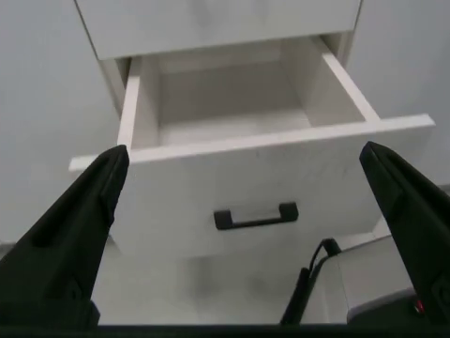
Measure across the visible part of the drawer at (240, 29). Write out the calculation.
True size ≈ 36.9 cm
Opposite edges: (87, 29), (352, 29)
Size in the image = 352 − 87 = 265 px
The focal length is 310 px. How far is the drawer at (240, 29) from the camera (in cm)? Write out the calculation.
Depth = focal length × true size / size in the image = 310 × 36.9 / 265 = 43.2 cm
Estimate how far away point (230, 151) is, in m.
0.310
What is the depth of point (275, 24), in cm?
42.7
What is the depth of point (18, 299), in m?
0.066
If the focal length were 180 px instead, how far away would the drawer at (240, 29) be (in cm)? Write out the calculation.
Depth = focal length × true size / size in the image = 180 × 36.9 / 265 = 25.1 cm
